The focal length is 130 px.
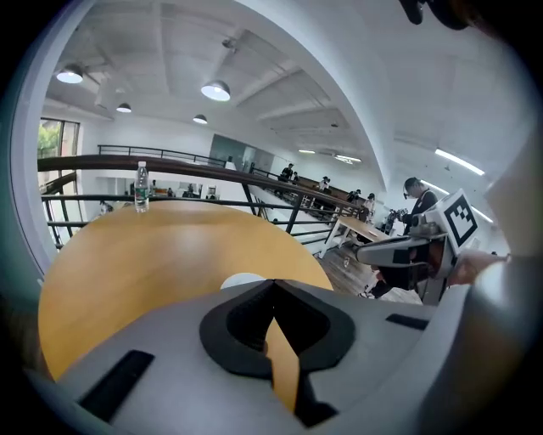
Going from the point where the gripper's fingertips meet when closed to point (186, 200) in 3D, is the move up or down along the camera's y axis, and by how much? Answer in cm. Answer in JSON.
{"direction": "up", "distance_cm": 15.2}

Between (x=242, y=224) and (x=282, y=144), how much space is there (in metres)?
7.407

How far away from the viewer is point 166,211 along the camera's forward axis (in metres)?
0.526

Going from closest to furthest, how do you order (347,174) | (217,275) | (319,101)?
1. (217,275)
2. (319,101)
3. (347,174)

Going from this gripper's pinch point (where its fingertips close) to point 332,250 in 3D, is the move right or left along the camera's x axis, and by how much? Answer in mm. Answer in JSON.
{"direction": "right", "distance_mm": 1208}

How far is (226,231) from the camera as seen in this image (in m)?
0.555

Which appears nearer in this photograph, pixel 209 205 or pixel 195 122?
pixel 209 205

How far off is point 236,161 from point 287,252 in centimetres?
655.6

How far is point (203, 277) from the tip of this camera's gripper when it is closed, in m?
0.300

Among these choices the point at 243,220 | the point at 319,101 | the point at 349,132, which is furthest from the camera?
the point at 349,132

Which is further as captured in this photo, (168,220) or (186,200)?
(186,200)

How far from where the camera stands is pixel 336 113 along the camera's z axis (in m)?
2.993

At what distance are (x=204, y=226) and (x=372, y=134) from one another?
2876 mm

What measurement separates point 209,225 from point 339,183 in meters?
6.404

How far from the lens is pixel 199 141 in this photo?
466.2 cm

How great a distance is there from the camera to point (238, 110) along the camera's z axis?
4682 mm

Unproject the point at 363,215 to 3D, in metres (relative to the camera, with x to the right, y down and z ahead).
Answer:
(2.179, -0.031, 2.685)

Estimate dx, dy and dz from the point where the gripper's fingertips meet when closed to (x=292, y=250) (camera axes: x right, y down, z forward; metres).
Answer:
(0.085, 0.102, 0.468)

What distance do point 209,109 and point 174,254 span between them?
6.256 m

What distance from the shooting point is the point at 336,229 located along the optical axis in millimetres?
1828

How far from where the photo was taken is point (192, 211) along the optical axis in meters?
0.613

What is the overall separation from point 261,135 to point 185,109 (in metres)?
3.748

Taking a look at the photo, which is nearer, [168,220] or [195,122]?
[168,220]

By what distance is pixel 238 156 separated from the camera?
19.875 feet

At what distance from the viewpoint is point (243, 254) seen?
45.2cm

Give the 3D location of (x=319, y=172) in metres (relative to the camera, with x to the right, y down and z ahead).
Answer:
(2.405, -2.279, 6.125)

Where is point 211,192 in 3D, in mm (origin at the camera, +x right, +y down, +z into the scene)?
(-2623, -1052, 5203)
